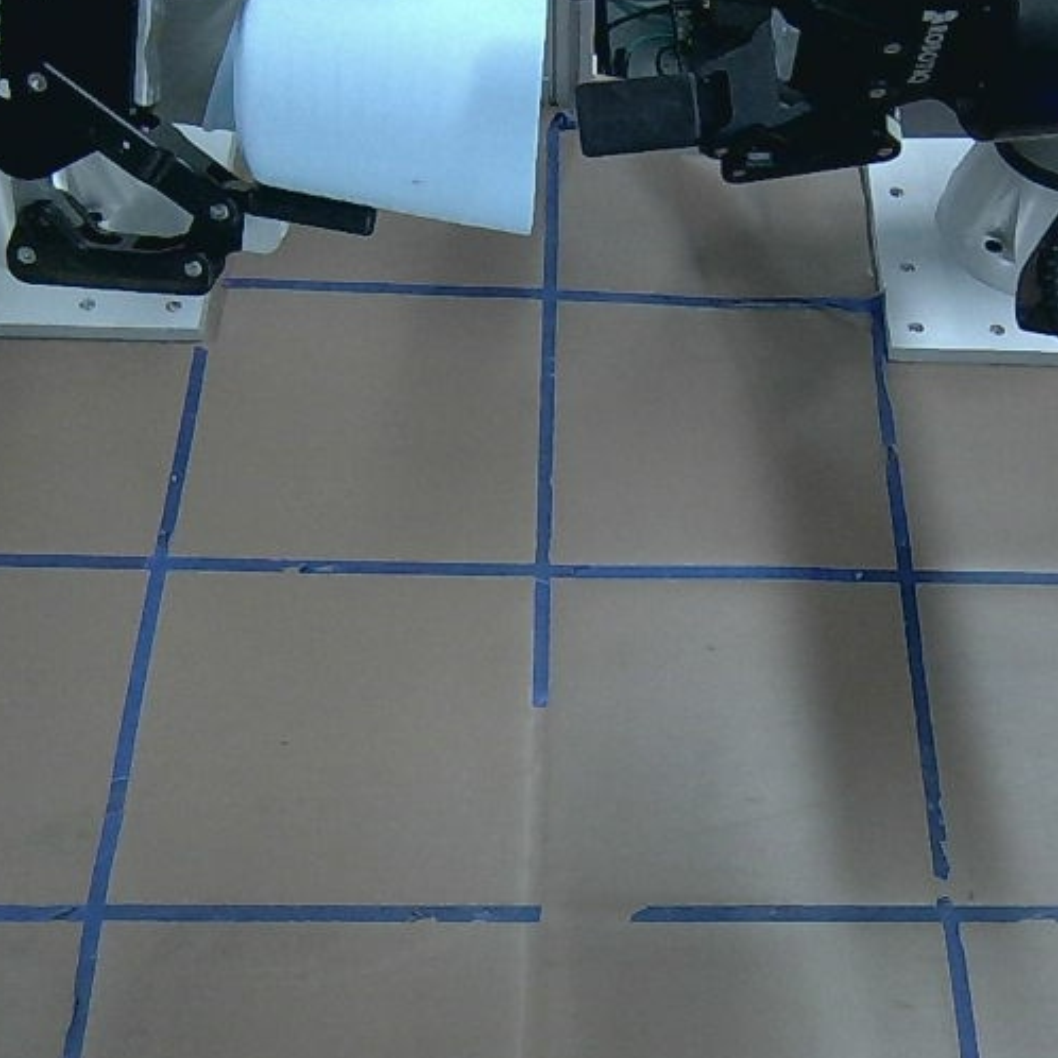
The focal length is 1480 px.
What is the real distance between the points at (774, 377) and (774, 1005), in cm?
46.2
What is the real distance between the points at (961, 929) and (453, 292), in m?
0.586
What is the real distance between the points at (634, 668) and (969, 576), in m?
0.236
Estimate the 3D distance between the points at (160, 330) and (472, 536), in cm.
28.5
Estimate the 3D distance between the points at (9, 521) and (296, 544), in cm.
18.7
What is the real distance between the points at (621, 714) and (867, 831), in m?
0.168
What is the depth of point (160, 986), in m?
0.824
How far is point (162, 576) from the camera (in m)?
0.952
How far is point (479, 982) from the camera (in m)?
0.830
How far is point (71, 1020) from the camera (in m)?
0.806
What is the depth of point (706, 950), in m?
0.843
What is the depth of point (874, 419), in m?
1.045
